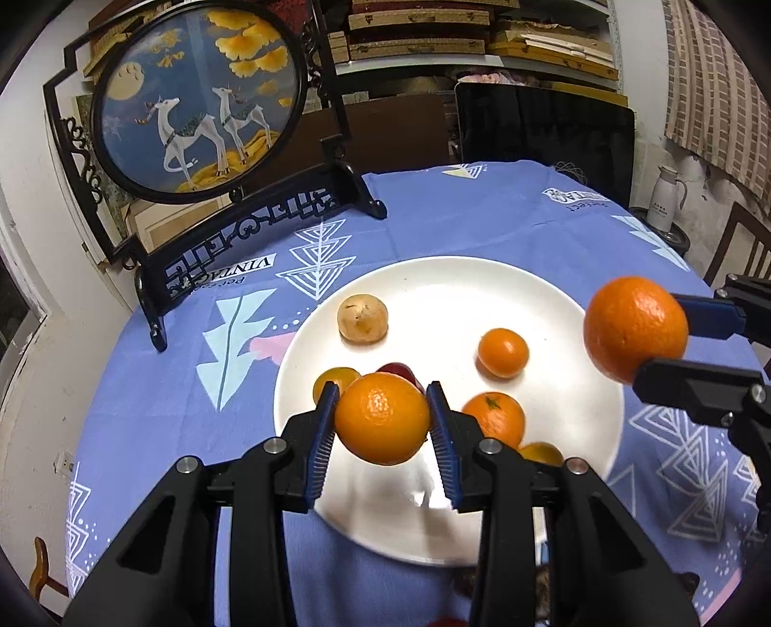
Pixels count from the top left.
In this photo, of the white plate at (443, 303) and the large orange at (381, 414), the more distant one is the white plate.
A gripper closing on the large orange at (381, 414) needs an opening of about 3 centimeters.
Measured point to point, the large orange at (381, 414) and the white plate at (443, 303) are 19 centimeters apart.
